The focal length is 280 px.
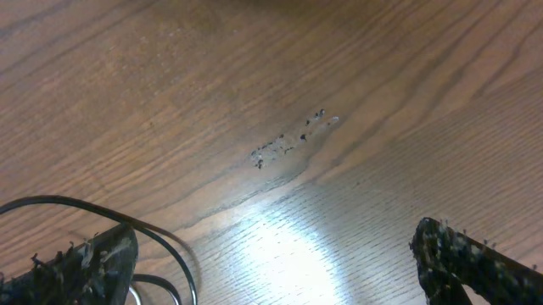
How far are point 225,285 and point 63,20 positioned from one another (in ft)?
0.867

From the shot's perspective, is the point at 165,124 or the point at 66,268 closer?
the point at 66,268

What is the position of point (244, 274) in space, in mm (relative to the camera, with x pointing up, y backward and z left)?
(-117, -259, 23)

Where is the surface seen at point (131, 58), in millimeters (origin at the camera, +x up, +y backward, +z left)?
(75, -219, 110)

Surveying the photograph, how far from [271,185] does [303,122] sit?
61 mm

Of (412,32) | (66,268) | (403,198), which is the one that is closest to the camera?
(66,268)

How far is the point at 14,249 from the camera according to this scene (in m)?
0.253

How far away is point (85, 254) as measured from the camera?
0.070m

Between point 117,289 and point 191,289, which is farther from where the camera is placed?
point 191,289

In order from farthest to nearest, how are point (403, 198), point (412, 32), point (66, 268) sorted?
point (403, 198), point (412, 32), point (66, 268)

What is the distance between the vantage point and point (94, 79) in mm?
222

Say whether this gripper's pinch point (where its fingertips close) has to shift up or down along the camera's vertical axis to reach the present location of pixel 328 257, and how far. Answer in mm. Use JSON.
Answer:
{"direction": "down", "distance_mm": 65}

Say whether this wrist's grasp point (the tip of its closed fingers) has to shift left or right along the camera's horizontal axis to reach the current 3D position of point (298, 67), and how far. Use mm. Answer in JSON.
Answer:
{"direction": "right", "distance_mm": 24}

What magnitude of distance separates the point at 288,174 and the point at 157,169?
0.372 feet

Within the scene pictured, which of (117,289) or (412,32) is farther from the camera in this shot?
(412,32)

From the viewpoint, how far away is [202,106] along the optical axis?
227 mm

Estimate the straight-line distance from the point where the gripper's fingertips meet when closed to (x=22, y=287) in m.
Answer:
0.064

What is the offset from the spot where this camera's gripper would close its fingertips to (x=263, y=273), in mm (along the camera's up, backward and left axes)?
(-80, -164, 5)

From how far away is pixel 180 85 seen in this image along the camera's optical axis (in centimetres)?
22.4

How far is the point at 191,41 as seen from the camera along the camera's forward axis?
0.712ft

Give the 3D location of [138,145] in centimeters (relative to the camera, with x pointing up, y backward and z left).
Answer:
(0.5, -23.3, 11.1)

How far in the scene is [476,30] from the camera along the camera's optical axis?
0.216m

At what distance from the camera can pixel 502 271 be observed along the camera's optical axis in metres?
0.063

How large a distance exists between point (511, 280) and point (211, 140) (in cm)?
20.4

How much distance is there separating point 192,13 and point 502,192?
12.06 inches

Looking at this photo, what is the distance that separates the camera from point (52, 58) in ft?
0.718

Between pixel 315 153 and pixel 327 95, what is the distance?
50mm
